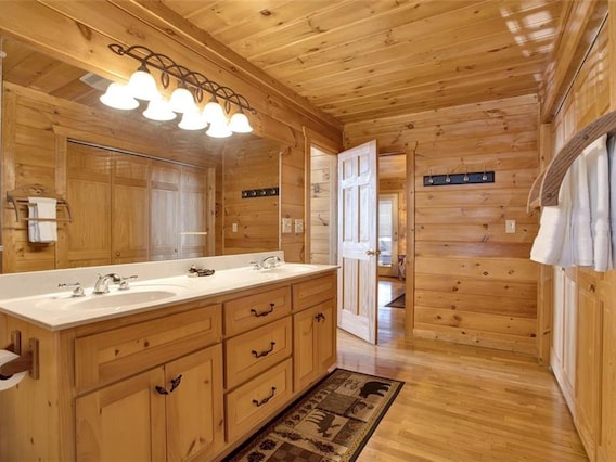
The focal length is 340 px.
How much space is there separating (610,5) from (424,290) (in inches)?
107

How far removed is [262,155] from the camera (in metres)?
2.74

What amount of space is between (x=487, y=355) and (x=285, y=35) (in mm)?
3076

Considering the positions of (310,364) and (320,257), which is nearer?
(310,364)

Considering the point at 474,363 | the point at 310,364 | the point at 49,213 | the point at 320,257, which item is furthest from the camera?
the point at 320,257

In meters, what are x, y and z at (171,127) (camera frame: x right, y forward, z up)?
(-0.82, 2.08, 0.62)

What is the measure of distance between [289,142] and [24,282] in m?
2.13

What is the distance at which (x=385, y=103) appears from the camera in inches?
129

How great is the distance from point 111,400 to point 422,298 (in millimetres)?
2993

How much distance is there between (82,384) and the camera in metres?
1.12

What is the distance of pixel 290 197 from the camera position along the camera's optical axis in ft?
10.0

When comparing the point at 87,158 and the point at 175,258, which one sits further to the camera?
the point at 175,258

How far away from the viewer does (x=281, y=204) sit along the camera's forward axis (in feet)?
9.65

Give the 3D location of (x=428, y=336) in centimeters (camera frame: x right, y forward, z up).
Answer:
(125, 346, -109)

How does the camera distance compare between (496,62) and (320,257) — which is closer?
(496,62)

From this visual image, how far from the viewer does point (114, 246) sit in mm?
1774

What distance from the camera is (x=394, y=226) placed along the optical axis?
7845mm

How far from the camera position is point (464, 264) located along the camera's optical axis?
331 cm

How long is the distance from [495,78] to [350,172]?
1.54 meters

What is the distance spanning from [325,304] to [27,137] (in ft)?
6.21

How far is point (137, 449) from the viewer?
1273 mm

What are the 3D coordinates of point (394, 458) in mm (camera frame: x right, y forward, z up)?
(432, 1676, -1131)

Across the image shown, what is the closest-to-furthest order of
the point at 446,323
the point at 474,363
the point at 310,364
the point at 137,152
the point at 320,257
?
the point at 137,152
the point at 310,364
the point at 474,363
the point at 446,323
the point at 320,257
